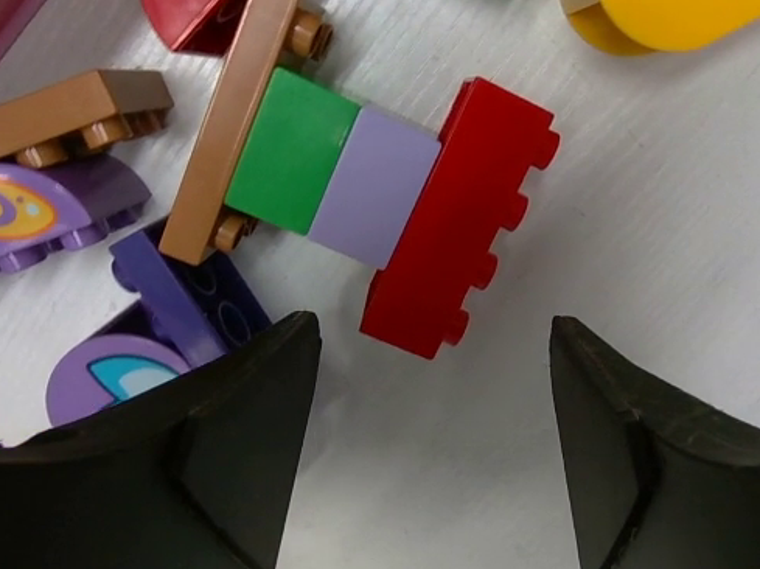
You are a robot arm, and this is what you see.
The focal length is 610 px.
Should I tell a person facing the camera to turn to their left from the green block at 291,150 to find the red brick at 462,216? yes
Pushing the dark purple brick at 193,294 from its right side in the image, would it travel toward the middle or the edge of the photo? the edge
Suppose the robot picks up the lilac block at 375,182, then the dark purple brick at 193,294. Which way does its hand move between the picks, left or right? left
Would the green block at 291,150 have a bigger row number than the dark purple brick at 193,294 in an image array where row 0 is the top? no
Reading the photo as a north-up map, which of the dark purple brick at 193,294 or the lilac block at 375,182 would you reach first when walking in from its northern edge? the lilac block
